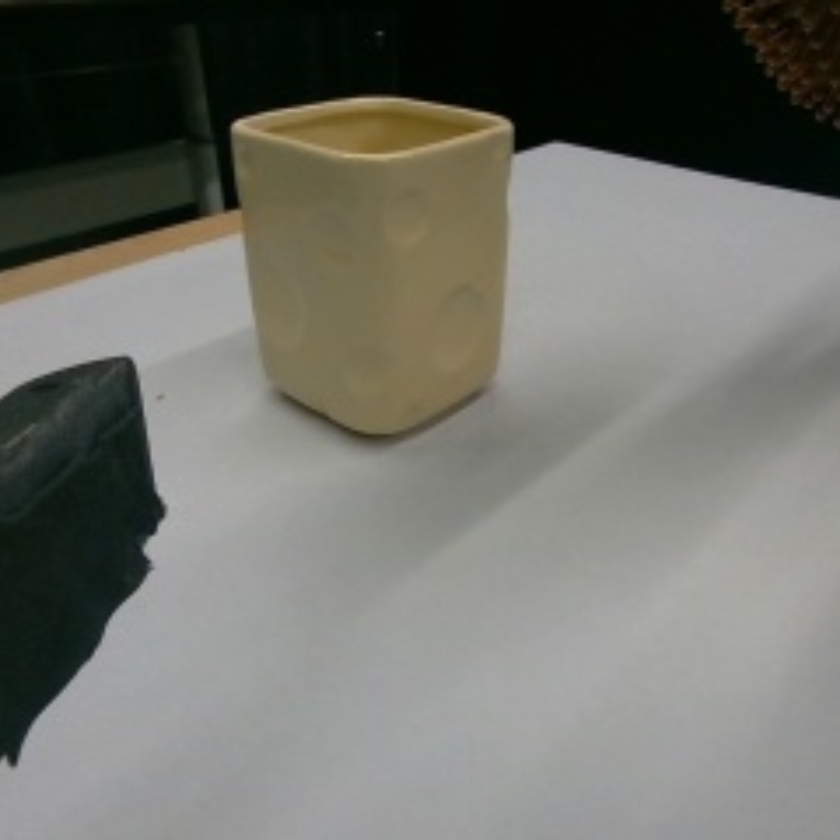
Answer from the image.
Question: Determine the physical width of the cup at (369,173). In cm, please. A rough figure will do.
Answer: 10 cm

